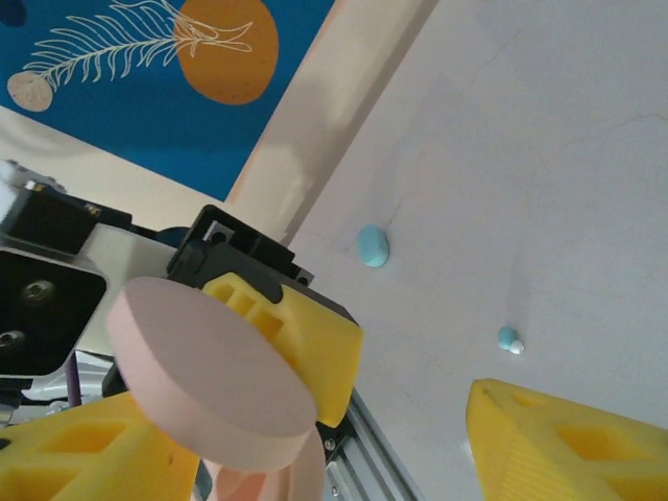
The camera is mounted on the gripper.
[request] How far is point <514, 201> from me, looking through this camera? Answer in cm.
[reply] ~43.3 centimetres
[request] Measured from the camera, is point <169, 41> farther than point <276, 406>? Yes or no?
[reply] yes
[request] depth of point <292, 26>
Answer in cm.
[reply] ~63.9 centimetres
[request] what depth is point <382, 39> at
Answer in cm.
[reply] ~71.0 centimetres
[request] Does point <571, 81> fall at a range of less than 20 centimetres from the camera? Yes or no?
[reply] no
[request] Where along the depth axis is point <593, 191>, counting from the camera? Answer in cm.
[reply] ~37.5 centimetres
